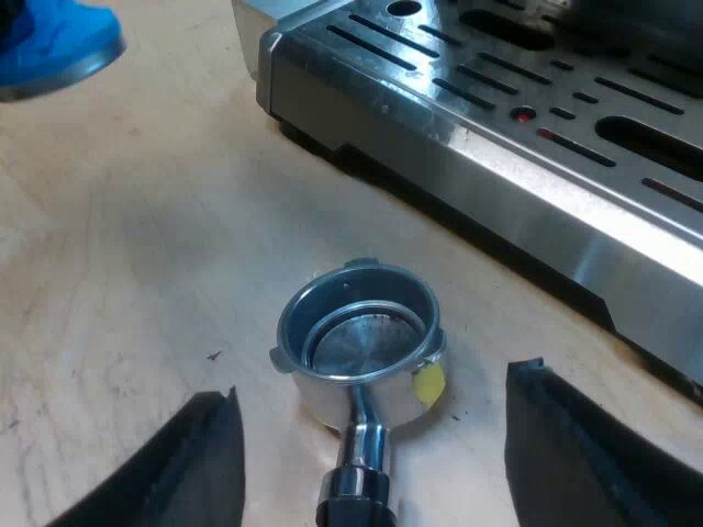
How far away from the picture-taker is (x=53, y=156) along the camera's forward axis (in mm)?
400

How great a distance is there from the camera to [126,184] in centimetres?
37.5

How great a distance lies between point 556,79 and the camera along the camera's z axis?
0.31 metres

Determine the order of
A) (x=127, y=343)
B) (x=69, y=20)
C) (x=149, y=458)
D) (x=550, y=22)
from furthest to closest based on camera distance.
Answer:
(x=550, y=22) → (x=127, y=343) → (x=69, y=20) → (x=149, y=458)

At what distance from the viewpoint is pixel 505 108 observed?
29.4 centimetres

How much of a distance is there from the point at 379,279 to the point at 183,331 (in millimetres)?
96

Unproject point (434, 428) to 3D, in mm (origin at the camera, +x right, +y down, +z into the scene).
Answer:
(28, 58, 253)

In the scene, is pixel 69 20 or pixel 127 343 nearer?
pixel 69 20

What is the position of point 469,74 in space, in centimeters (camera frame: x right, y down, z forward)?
(5.1, -9.5, 31.8)

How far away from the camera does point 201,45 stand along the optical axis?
1.566ft

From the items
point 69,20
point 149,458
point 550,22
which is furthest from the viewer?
point 550,22

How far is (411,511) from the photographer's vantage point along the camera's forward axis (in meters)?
0.23

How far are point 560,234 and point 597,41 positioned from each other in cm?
12.4

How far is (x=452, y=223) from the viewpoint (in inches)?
12.92

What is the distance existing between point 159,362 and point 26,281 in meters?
0.09

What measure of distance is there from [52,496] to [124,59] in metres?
0.33

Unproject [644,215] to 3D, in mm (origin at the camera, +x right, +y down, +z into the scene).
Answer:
(101, -21, 241)

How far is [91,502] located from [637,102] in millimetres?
274

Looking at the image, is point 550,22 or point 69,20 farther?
point 550,22

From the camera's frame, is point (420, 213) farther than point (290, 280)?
Yes

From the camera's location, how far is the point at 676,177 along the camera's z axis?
25.2cm

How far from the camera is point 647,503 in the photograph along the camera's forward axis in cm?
7.4

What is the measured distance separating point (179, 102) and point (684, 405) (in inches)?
13.18
